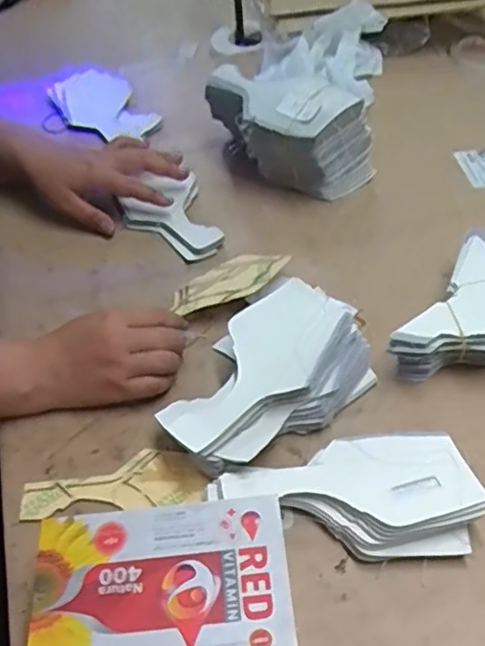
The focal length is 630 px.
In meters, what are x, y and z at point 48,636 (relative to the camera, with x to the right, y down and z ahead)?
(-0.115, 0.184, 0.343)

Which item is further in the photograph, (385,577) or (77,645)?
(385,577)

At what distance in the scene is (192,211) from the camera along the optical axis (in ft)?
2.436

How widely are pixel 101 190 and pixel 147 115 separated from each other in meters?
0.186

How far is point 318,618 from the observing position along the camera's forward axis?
0.398 m

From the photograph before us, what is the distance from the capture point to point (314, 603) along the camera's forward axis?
0.406m

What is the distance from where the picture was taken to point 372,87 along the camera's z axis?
0.881m

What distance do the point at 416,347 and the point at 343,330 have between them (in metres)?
0.061

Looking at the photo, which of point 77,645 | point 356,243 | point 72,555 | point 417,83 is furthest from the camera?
point 417,83

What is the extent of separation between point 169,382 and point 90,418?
7.5 cm

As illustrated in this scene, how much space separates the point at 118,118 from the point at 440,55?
1.427 ft

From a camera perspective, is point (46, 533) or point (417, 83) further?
point (417, 83)

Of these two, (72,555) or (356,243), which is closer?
(72,555)

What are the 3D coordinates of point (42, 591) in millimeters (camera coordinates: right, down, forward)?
(-123, 164, 363)

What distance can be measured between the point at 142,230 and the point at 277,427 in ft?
1.031

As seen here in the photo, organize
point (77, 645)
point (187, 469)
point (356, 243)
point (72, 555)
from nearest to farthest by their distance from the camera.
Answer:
point (77, 645)
point (72, 555)
point (187, 469)
point (356, 243)

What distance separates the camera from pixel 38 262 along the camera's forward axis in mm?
698

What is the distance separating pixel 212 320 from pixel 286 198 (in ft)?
0.679

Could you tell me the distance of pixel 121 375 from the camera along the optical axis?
0.532 meters

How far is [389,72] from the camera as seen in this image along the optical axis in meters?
0.912

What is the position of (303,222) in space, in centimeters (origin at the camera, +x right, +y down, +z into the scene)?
(6.7, -9.9, 71.8)

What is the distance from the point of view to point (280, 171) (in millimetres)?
746

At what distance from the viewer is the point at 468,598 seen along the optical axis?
0.397 metres
